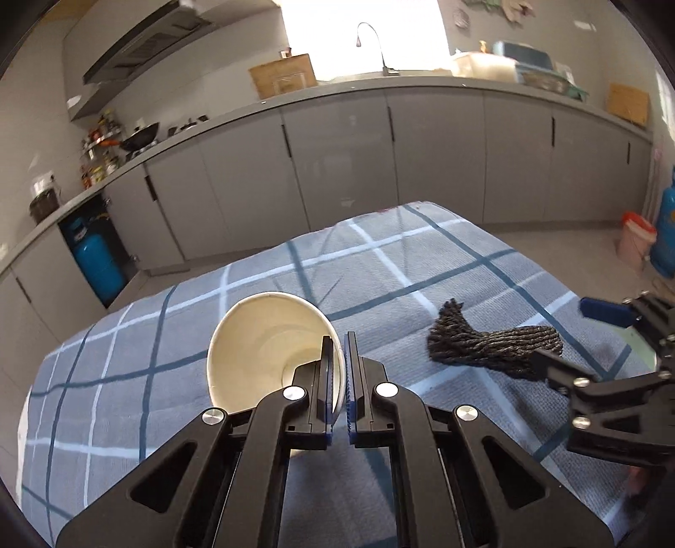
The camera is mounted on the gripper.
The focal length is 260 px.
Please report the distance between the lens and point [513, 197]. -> 39.8 in.
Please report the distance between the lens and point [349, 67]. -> 45.3 in.
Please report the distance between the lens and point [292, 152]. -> 39.5 in.
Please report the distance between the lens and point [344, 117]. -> 35.4 in.
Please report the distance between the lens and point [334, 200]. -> 44.5 in.
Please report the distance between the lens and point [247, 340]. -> 5.0 in.
